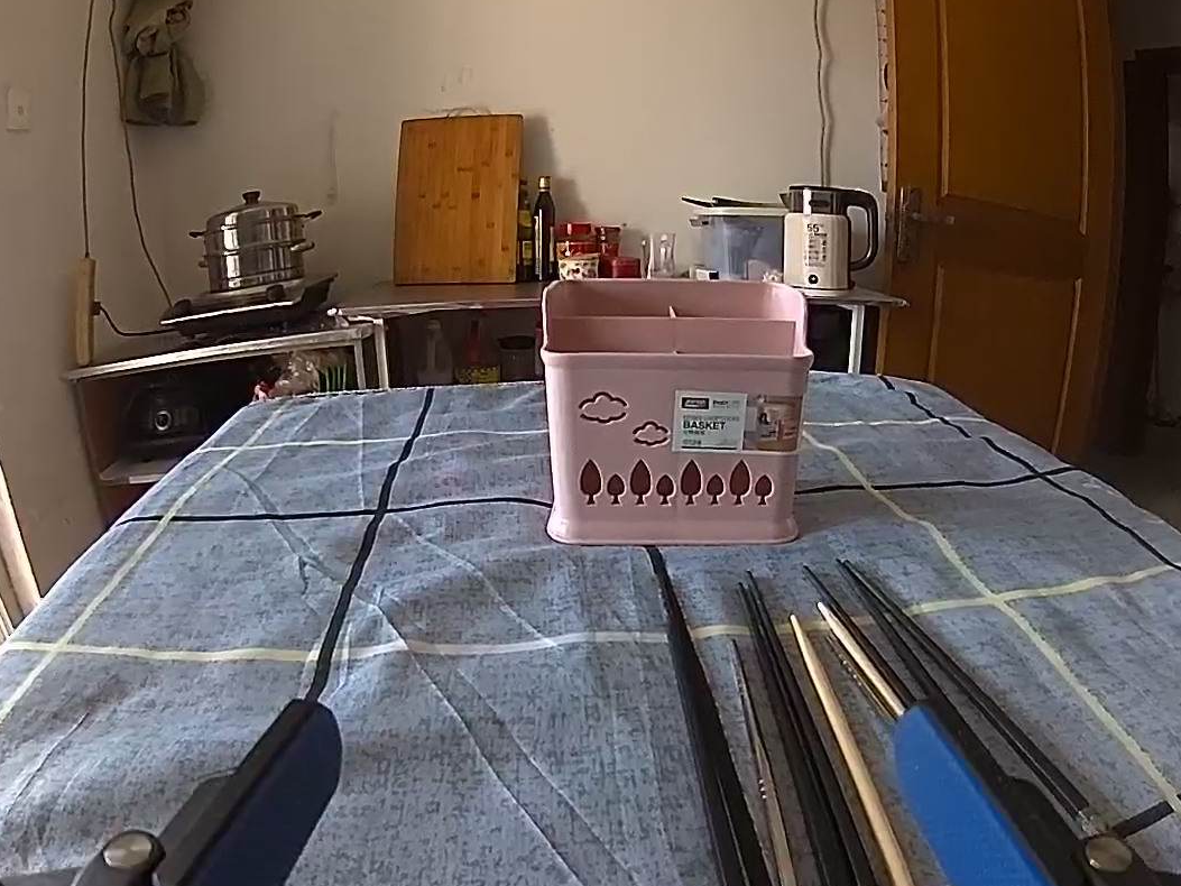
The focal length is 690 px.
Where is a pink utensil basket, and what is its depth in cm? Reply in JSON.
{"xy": [676, 381], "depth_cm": 35.7}
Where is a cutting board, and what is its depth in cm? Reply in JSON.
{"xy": [458, 164], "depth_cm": 151.3}
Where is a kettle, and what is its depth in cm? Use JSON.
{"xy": [820, 234], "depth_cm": 130.2}
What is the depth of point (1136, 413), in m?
2.650
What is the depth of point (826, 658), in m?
0.289
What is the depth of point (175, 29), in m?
1.174
